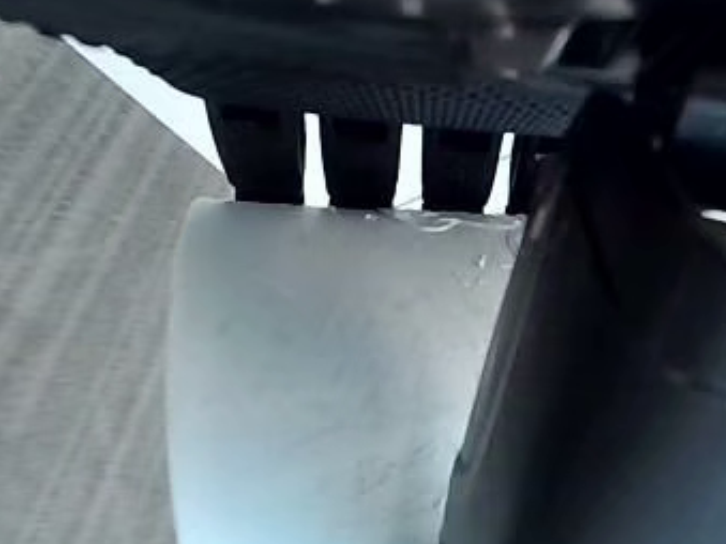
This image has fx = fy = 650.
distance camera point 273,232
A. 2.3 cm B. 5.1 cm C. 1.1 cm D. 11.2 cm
D

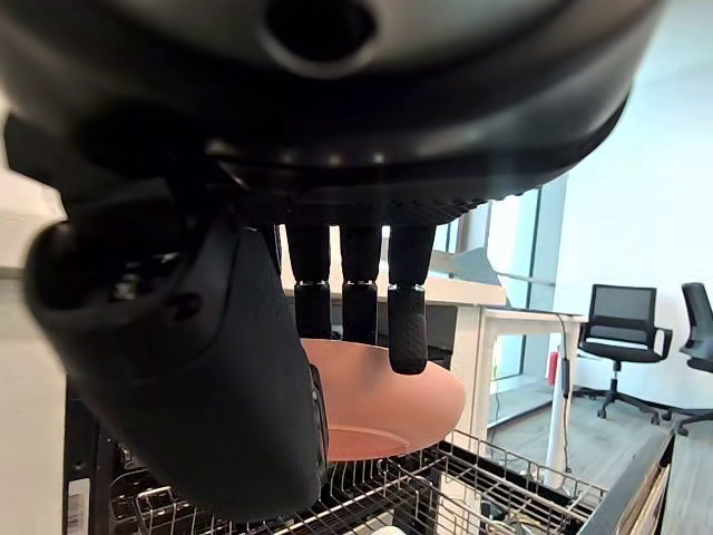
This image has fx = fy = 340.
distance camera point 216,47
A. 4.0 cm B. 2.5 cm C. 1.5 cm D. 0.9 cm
A

